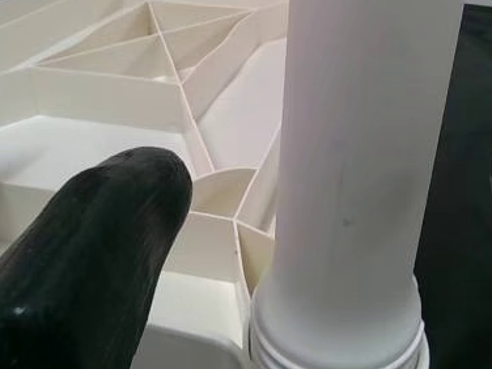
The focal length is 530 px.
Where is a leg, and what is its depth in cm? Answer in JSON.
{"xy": [367, 67], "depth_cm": 10.8}
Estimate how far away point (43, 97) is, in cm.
34.4
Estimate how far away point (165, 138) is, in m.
0.326
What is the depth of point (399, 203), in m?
0.124
